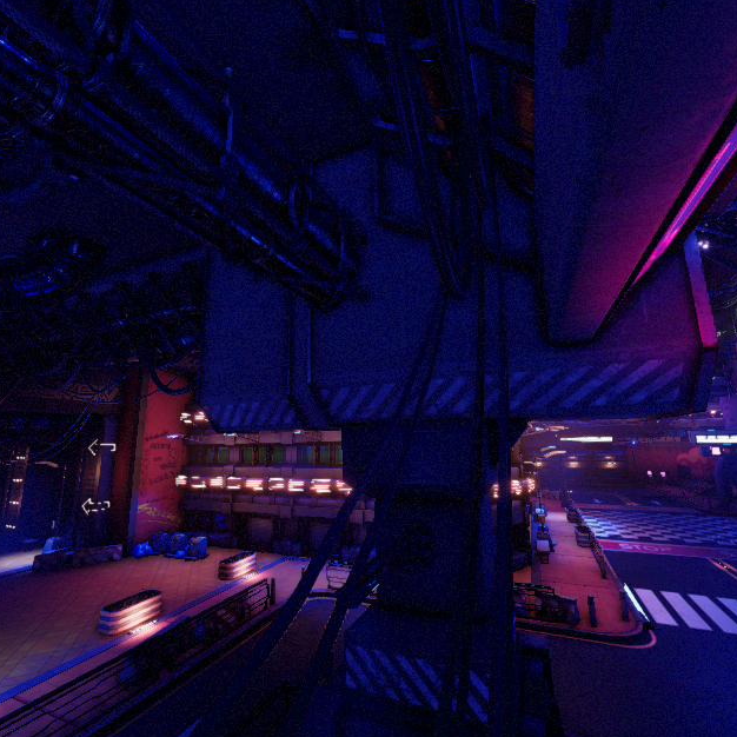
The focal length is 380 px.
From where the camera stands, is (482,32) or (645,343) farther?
(645,343)

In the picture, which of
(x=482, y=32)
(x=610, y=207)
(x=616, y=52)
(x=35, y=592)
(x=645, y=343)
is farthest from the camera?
(x=35, y=592)

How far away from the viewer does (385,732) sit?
5.92 m

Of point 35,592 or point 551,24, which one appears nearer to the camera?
point 551,24

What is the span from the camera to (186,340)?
13.7 metres

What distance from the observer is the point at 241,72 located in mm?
5784

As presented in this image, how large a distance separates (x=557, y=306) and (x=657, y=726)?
41.0ft

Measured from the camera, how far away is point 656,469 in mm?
55447

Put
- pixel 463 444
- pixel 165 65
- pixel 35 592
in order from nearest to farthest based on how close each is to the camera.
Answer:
1. pixel 165 65
2. pixel 463 444
3. pixel 35 592

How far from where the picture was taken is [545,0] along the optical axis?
2311 millimetres

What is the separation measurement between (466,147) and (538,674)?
9.21 meters

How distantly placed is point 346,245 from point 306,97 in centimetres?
262

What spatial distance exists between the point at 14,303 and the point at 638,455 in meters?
69.6

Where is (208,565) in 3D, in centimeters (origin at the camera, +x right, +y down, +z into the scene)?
(-943, 1165, 2223)

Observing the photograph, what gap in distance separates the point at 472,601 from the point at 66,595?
80.4 ft

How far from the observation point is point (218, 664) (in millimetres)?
12630

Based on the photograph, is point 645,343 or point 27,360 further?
point 27,360

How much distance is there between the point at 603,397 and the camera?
5.55m

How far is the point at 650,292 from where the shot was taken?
507 cm

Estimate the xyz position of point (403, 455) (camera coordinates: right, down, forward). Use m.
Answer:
(0.17, 0.44, 1.91)

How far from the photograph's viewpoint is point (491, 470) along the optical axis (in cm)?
690

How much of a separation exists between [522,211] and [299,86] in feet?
13.4

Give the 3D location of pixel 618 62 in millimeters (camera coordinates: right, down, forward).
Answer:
(879, -1074, 1326)
